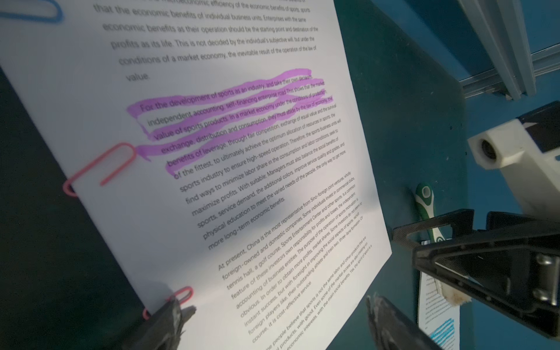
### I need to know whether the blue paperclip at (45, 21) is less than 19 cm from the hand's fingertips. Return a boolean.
true

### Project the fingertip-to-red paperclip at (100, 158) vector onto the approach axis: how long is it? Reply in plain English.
Still 1.9 cm.

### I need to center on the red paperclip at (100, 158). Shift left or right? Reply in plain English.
Left, that's it.

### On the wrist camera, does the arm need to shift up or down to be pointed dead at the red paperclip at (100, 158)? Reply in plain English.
Direction: up.

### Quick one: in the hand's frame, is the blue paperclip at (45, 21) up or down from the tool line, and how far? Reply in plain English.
The gripper should go 10.9 cm up.

